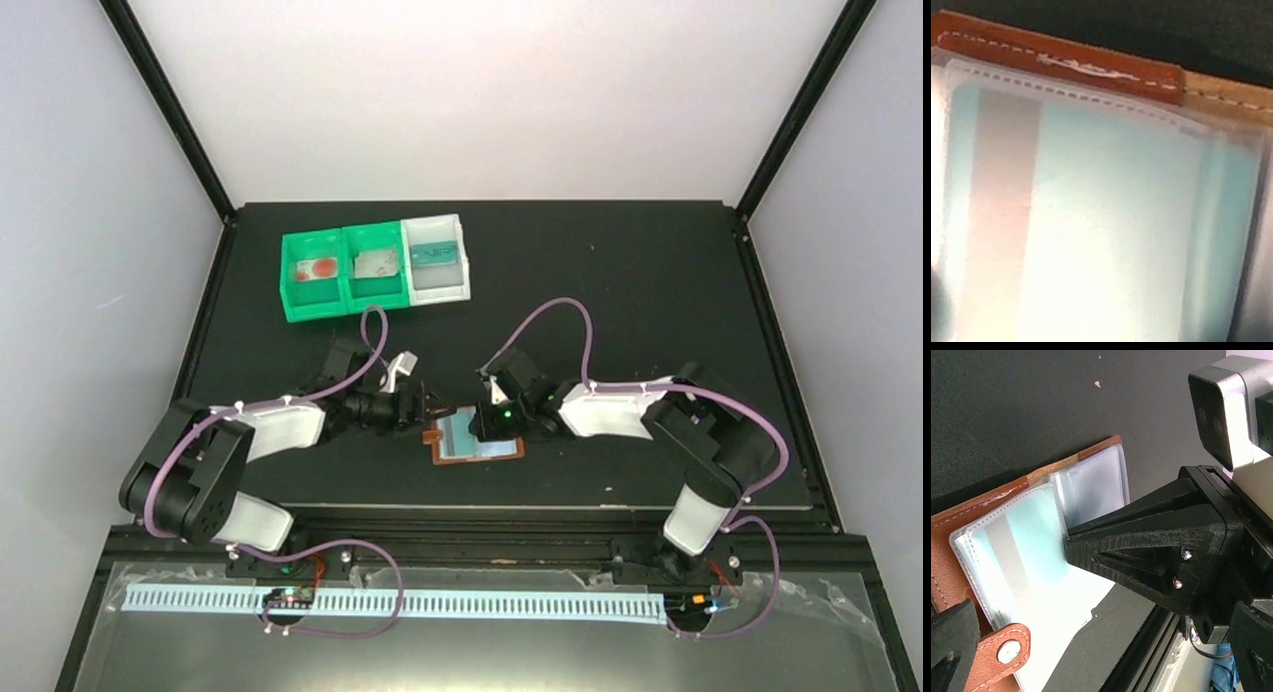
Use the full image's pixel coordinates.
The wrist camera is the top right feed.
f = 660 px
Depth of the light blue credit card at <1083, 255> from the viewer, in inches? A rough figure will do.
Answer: 4
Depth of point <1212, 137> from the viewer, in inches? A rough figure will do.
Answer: 3
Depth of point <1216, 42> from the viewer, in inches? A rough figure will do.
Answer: 4
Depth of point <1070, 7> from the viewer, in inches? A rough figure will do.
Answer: 4
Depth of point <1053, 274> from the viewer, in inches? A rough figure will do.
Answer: 4
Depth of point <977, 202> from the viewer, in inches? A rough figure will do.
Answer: 4
